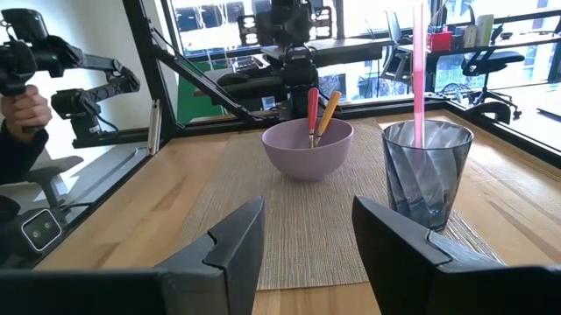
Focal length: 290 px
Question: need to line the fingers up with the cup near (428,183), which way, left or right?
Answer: right

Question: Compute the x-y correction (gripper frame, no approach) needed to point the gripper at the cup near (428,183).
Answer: right by 14.1 centimetres and down by 7.2 centimetres

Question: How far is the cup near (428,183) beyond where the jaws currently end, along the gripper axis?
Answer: 17.2 centimetres

